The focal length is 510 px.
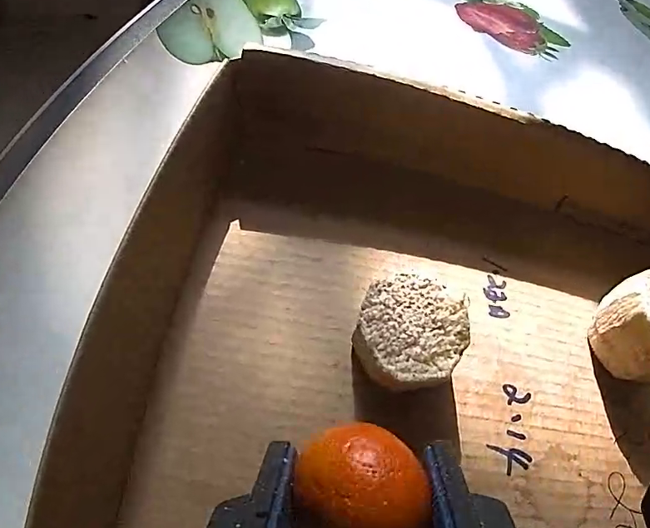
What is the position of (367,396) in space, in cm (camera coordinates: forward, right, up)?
(13.9, 1.2, -3.7)

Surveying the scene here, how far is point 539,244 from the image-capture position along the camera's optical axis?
17.8 cm

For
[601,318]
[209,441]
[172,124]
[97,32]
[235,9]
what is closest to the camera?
[209,441]

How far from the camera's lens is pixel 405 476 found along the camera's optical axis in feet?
0.33

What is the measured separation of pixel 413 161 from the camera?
184 mm

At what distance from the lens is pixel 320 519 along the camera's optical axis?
0.10m

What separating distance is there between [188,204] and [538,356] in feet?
0.39

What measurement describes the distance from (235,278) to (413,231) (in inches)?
2.42

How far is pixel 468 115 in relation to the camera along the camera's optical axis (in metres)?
0.17

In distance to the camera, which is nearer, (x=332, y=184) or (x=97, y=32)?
(x=332, y=184)

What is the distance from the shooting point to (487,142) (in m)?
0.17

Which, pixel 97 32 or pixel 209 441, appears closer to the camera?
pixel 209 441

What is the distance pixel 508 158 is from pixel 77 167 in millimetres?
147

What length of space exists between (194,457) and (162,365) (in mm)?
28

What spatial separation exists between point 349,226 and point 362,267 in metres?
0.02

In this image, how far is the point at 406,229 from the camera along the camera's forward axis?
17.3cm

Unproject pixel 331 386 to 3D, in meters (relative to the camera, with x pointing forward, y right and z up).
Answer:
(0.140, 0.002, -0.034)

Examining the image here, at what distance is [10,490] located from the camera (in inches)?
4.30

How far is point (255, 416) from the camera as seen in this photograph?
13.3 cm

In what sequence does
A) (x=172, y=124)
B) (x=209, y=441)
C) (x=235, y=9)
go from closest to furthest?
(x=209, y=441) < (x=172, y=124) < (x=235, y=9)

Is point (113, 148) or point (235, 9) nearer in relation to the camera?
point (113, 148)

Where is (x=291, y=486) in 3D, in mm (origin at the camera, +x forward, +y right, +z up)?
(104, -8, -48)

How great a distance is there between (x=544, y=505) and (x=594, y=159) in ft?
0.40
